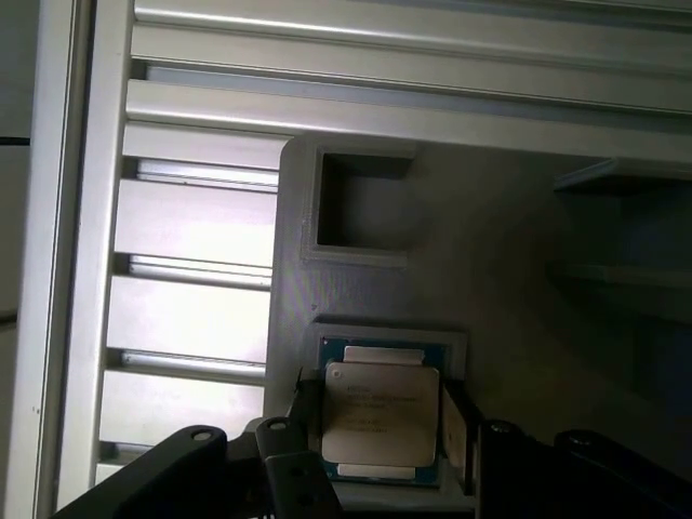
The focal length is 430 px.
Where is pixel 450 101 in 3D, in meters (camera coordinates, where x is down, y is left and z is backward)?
(-0.066, -0.042, -0.172)

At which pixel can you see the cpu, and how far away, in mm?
[382,416], 156 mm

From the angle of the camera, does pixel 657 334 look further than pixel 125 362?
No

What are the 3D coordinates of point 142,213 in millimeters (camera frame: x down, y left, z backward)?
(-21, 83, -173)

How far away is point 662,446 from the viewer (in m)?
0.169

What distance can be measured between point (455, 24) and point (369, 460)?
0.172 metres

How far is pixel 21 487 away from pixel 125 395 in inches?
2.25

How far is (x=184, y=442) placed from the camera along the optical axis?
98mm

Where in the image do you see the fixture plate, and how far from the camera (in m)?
(488, 250), 0.166 m

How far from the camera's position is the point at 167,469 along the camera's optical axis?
8.7 cm

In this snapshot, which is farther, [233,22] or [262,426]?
[233,22]

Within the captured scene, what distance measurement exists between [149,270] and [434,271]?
116 millimetres

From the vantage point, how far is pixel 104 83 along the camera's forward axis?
170mm

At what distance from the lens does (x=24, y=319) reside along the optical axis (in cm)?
17.3

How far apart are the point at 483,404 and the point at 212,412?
0.111 metres

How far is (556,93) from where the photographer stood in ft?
0.558

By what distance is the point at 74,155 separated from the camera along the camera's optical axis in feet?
0.570

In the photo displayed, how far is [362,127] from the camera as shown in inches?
6.71
